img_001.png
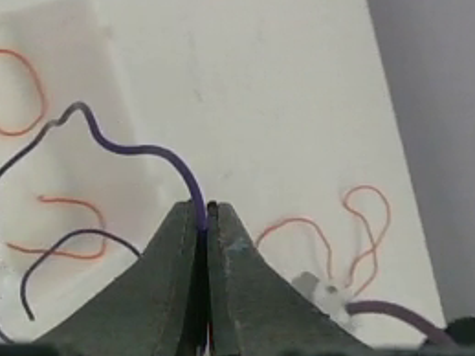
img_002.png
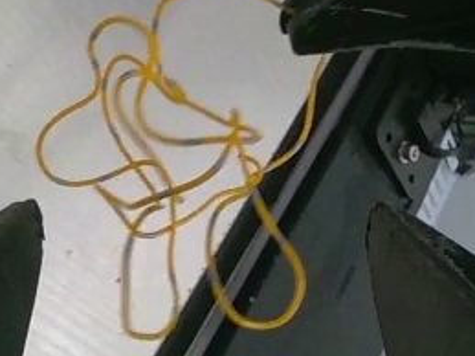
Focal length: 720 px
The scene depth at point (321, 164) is 0.399m.
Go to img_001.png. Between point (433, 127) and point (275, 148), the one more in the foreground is point (275, 148).
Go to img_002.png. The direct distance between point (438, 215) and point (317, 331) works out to 0.148m.
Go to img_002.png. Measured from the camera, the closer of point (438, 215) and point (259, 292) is point (259, 292).
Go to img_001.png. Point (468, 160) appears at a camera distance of 0.813m.
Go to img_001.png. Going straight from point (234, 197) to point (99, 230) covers 0.140m.
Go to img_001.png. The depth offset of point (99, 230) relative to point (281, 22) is -0.180m.
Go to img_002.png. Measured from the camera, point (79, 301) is 0.287m away.
